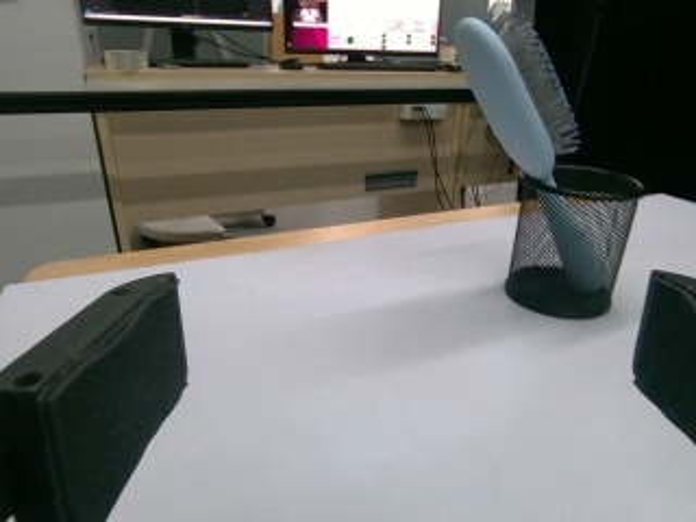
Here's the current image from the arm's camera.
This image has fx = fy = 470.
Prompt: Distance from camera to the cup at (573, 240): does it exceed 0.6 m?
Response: No

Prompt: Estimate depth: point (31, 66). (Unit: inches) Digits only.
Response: 45.1

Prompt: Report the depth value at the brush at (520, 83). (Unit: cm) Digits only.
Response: 28.4

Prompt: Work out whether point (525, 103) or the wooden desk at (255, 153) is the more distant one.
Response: wooden desk at (255, 153)

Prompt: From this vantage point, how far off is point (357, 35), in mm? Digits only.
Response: 1755

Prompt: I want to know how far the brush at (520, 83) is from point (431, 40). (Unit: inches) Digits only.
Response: 68.8

